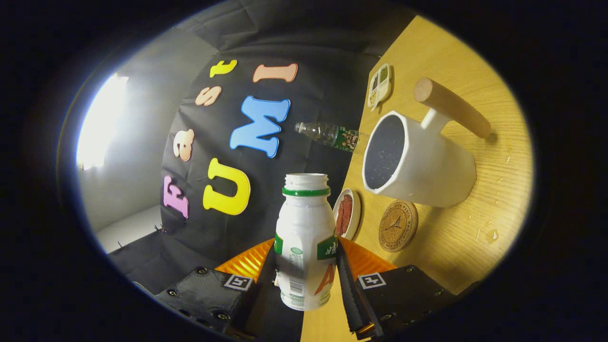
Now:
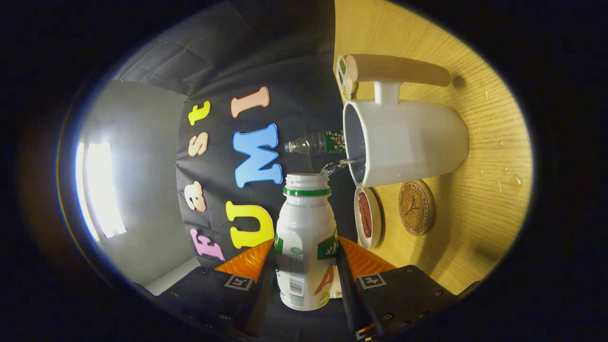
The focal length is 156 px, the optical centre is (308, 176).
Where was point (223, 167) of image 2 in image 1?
[222, 124]
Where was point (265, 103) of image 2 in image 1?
[289, 79]
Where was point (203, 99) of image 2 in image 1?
[231, 57]
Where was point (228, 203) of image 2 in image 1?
[213, 160]
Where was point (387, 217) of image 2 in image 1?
[364, 225]
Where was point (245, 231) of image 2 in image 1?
[219, 193]
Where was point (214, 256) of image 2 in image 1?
[178, 210]
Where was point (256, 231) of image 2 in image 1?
[231, 196]
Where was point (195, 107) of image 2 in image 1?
[221, 62]
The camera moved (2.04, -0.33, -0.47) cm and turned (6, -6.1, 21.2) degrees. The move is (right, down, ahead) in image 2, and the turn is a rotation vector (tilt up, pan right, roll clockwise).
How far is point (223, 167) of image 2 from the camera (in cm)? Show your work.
Match in image 1: (222, 124)
Lens distortion: too large to triangulate
Depth by eye ≈ 83.8 cm
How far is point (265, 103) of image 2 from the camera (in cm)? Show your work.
Match in image 1: (289, 79)
Lens distortion: too large to triangulate
Depth by eye ≈ 80.1 cm
